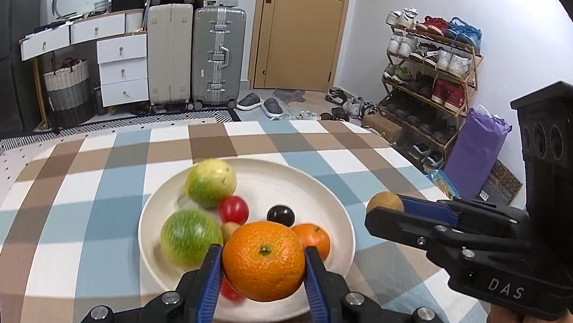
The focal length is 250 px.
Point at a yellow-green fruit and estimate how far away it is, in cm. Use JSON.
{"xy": [211, 181], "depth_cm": 25.8}
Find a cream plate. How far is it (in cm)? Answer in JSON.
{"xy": [266, 183], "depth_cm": 32.7}
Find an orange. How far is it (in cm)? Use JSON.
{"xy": [264, 255], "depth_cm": 10.9}
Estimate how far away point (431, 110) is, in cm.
148.7
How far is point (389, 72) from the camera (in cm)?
163.4
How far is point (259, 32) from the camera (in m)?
2.32
